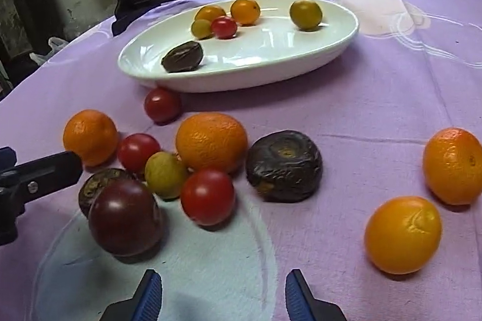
width (the red tomato @ (207, 196)): 1.1 inches
closest to lens, the red tomato @ (207, 196) or the white plate: The red tomato
